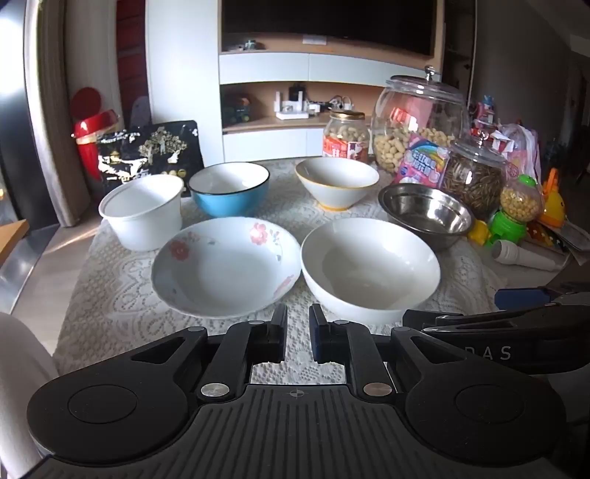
> Could you estimate how far the point at <99, 179> is from the camera? Use a full sentence.
Looking through the camera, the point at <99, 179> is about 48.1in away.
> depth of the point at <358, 94>
Use a full sentence.
Judging by eye, the point at <358, 94> is 80.7in from the camera.
> Estimate the distance that separates the point at <94, 164> and the point at <491, 74>. Use a full sentence.
The estimated distance from the point at <491, 74> to the point at <94, 164> is 139.7in.
> Between the point at <247, 282> and the point at <432, 192>, what's the distance? Use a full sentence.
The distance separating the point at <247, 282> and the point at <432, 192> is roughly 14.3in.
> what depth is the point at <247, 282> at
Use a full sentence.
From where the picture was taken, the point at <247, 282> is about 13.6in away.
> camera to the point at <120, 344> distance pls
Use a full sentence.
The distance between the lens and the point at <120, 344> is 10.1in.
> How far does the point at <491, 74> lie from the point of view of this shot? Use a full sentence.
The point at <491, 74> appears at a camera distance of 77.6in.
> I'd like the distance from the camera to the point at <94, 164>. Use a full sentence.
The camera sees the point at <94, 164> at a depth of 44.6in.
